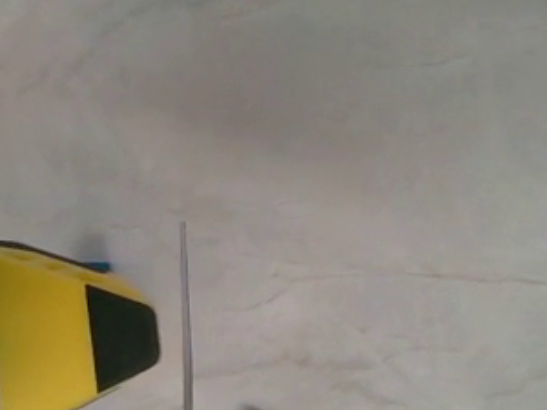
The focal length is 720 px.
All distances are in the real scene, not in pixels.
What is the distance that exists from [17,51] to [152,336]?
352 millimetres

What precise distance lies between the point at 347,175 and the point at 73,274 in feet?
0.482

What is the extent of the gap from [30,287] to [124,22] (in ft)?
0.815

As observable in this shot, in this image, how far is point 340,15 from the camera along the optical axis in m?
0.314

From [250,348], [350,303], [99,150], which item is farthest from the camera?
[99,150]

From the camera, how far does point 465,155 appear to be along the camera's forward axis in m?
0.276

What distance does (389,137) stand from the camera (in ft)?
0.970

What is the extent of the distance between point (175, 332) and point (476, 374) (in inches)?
6.09

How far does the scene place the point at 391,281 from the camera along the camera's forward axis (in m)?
0.290

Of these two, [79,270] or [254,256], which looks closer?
[79,270]

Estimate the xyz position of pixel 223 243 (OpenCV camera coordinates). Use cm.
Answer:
(-2.5, 1.9, 34.6)

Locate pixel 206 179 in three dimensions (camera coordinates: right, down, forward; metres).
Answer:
(-0.033, -0.012, 0.355)

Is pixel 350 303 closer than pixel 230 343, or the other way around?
pixel 350 303

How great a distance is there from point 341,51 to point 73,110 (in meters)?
0.187

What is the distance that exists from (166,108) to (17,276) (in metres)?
0.201

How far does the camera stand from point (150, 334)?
0.580ft

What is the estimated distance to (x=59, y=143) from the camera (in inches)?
17.08

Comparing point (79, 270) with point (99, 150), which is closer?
point (79, 270)

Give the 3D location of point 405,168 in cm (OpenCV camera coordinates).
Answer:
(5.1, -1.4, 29.0)

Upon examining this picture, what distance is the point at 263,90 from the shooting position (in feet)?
1.105

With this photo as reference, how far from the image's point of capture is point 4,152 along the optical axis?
0.473 metres

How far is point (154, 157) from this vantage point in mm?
379

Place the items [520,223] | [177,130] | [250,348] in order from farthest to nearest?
[177,130] → [250,348] → [520,223]
